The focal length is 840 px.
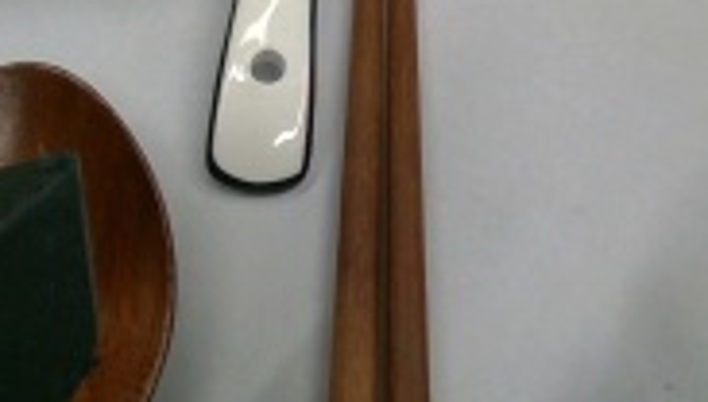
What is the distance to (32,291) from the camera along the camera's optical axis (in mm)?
78

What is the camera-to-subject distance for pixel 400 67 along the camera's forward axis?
15.8 cm

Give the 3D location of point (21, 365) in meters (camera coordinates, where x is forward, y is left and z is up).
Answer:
(0.077, 0.029, -0.014)

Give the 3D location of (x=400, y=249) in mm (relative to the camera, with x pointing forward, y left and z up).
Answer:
(138, -8, -8)

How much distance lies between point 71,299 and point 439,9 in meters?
0.109

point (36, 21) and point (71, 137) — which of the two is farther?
point (36, 21)

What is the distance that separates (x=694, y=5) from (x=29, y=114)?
134 millimetres

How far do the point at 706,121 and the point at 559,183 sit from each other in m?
0.035

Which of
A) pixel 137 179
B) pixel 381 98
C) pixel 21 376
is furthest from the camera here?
pixel 381 98

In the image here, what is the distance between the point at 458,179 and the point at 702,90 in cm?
5.6

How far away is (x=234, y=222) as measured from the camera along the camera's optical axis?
14.4 centimetres

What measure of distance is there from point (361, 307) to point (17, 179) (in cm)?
6.1

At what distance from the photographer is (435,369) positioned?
132 millimetres

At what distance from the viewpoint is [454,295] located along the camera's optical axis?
13.8 centimetres

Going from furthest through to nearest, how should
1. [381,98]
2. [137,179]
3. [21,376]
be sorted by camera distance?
[381,98] > [137,179] > [21,376]

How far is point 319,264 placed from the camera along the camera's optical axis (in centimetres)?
14.0

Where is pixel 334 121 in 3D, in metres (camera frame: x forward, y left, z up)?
(0.155, 0.003, 0.015)

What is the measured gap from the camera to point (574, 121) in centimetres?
15.7

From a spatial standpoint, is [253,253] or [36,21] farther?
[36,21]

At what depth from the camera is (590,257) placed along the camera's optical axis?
5.62 inches

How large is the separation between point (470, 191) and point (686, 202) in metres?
0.040

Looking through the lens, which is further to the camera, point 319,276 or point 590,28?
point 590,28

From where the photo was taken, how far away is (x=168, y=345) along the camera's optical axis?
12.5 centimetres
